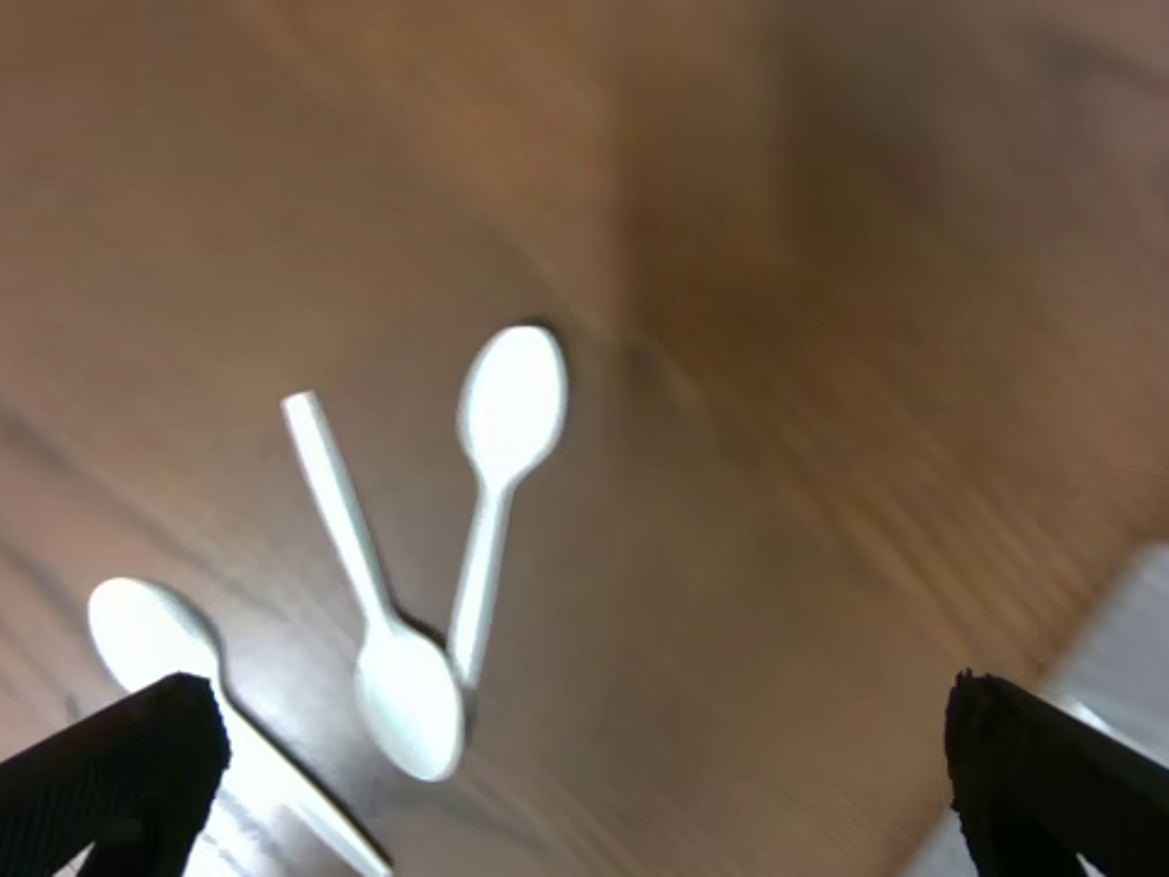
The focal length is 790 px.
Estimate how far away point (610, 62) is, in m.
0.36
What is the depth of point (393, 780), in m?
0.34
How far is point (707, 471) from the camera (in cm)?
35.3
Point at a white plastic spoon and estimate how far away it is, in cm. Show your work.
Position in the image: (517, 388)
Endpoints: (455, 665), (530, 327)
Size in the image = √((530 - 455)² + (665 - 327)²) = 346 px
Real size ≈ 14.8 cm
Distance = focal length · real size / size in the image = 790 · 14.8 / 346 = 33.8 cm
